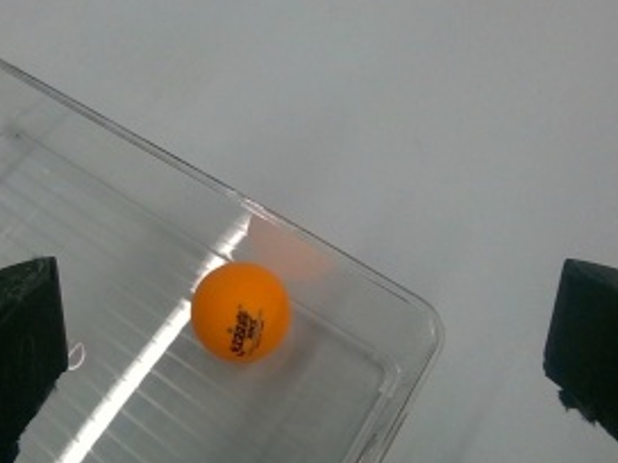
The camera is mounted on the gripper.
width across the orange ball = 3.8 cm
